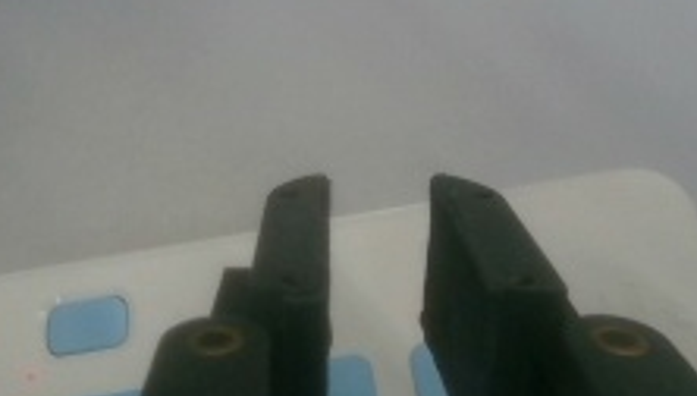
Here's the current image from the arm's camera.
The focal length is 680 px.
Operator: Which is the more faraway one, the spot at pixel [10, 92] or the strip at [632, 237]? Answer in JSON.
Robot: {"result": "spot at pixel [10, 92]"}
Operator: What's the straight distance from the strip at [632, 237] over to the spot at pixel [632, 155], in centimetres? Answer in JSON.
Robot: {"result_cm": 4.8}
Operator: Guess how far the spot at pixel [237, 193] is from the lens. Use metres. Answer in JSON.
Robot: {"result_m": 0.190}
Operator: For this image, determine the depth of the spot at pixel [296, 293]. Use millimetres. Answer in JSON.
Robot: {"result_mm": 73}
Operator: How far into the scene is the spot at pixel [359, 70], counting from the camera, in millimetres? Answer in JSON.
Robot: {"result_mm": 204}
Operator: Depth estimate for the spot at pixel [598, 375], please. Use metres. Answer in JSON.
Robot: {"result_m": 0.065}
